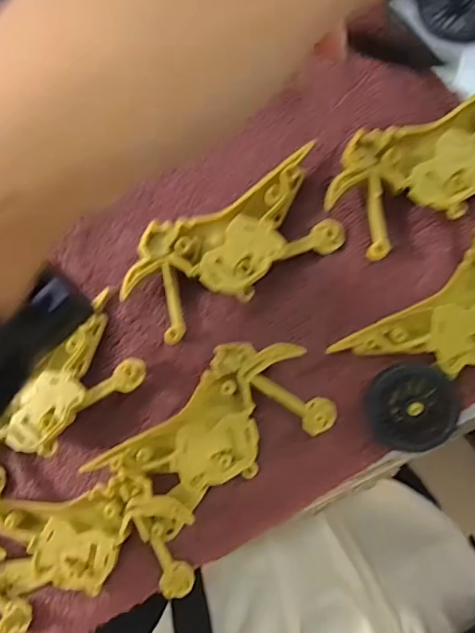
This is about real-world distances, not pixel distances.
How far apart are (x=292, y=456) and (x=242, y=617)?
0.170 meters

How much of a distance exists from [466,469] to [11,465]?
104.5 centimetres

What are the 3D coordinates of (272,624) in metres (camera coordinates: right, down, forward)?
(0.022, 0.195, 0.300)

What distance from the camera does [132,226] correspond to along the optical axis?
23.5 centimetres

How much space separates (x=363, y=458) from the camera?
8.14 inches

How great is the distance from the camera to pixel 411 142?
209 millimetres

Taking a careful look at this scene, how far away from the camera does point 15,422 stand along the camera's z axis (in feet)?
0.699

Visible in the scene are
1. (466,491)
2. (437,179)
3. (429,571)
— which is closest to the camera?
(437,179)

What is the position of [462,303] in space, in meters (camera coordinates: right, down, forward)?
(0.096, -0.006, 0.202)

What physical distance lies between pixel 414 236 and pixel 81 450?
0.183 m

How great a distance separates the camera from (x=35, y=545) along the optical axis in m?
0.210

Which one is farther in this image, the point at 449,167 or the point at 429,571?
the point at 429,571

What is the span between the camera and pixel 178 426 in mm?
208

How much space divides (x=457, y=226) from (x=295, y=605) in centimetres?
25.0

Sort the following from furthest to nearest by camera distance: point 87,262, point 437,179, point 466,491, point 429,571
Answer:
point 466,491, point 429,571, point 87,262, point 437,179

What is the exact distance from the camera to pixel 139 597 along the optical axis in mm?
213

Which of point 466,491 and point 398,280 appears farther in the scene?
point 466,491

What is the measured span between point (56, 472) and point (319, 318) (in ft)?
0.467

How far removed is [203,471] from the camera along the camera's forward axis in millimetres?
206

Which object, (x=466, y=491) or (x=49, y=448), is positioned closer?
(x=49, y=448)

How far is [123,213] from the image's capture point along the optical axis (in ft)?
0.767

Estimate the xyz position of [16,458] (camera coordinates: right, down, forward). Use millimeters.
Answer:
(-105, 68, 225)

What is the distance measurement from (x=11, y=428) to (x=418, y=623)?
27.9 cm
